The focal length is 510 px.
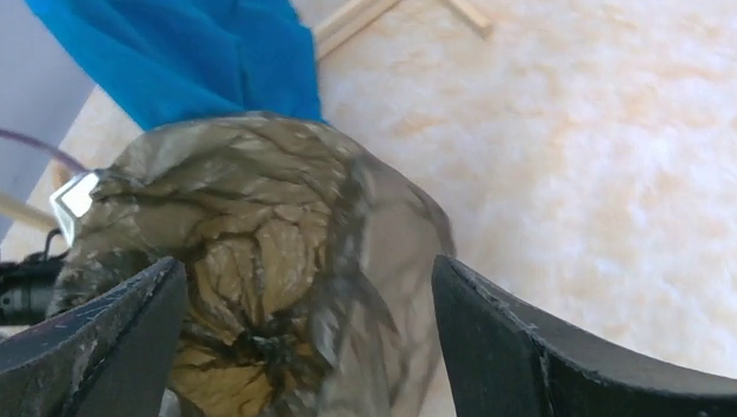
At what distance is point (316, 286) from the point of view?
26.1cm

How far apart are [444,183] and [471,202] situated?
0.036 metres

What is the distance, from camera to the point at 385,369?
27.0 centimetres

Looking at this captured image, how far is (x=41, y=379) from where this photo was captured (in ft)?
0.224

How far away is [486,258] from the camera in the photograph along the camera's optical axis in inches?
20.17

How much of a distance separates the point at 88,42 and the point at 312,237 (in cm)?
18.7

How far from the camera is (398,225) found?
0.940 feet

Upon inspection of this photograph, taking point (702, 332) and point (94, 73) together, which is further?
point (702, 332)

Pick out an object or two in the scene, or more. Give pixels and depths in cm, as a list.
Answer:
- bag (270,250): 27.6 cm

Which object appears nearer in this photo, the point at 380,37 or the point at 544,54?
the point at 544,54

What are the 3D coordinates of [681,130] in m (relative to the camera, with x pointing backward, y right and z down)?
(-0.503, 0.293, -0.074)

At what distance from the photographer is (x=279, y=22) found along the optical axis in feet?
1.994

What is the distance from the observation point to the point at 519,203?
1.715 feet

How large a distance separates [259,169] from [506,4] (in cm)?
44.7

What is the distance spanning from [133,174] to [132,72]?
69mm

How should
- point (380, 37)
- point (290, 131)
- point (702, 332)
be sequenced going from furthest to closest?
point (380, 37) → point (702, 332) → point (290, 131)

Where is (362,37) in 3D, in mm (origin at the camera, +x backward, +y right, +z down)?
(-664, -10, -225)

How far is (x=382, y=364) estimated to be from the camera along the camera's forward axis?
0.876 ft
